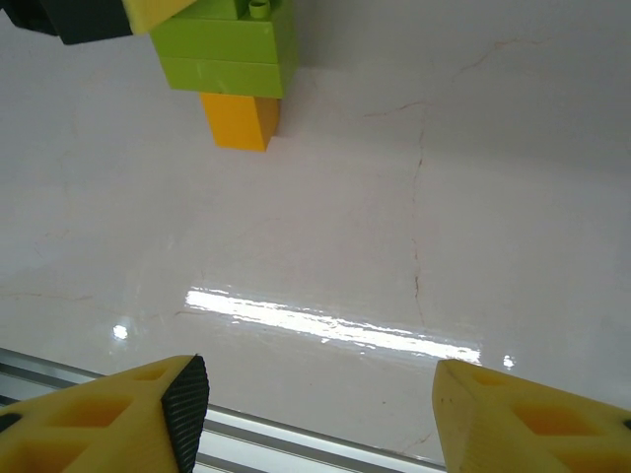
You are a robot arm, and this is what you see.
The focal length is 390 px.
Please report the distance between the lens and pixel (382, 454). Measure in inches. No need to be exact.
10 in

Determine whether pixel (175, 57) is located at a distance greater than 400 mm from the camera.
no

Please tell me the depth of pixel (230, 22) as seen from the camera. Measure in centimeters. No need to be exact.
17 cm

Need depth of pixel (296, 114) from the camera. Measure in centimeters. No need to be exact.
25 cm

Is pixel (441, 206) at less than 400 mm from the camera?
yes

